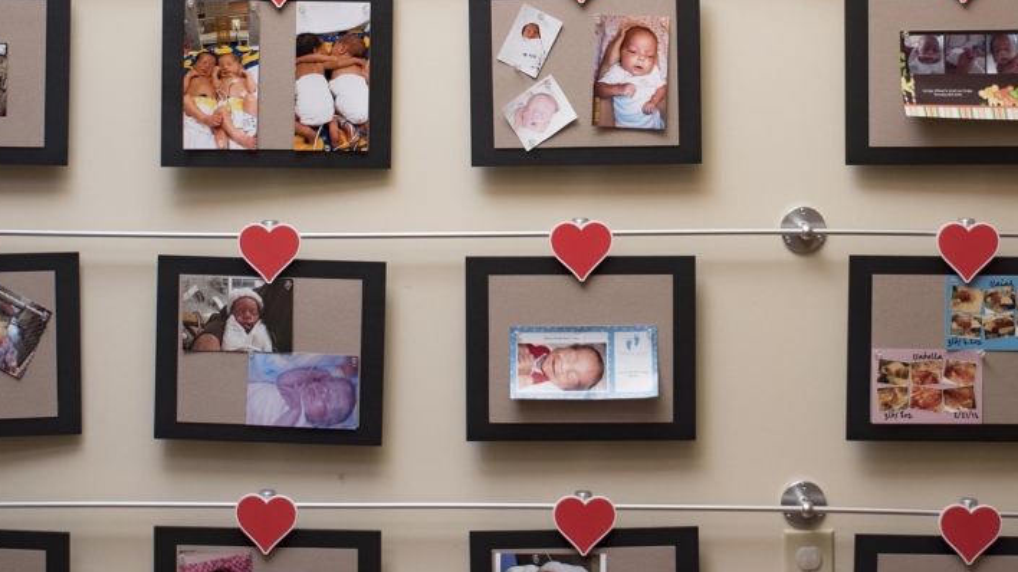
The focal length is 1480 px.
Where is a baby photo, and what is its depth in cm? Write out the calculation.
Pixel: (584, 362)
Opposite edges: (512, 362), (654, 361)
Size in the image = √((654 − 512)² + (362 − 361)²) = 142 px
True size ≈ 19.3 cm
Distance from the camera = focal length × true size / size in the image = 1480 × 19.3 / 142 = 201.2 cm
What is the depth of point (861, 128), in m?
1.987
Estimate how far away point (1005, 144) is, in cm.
197.9
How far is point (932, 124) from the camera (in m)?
1.984
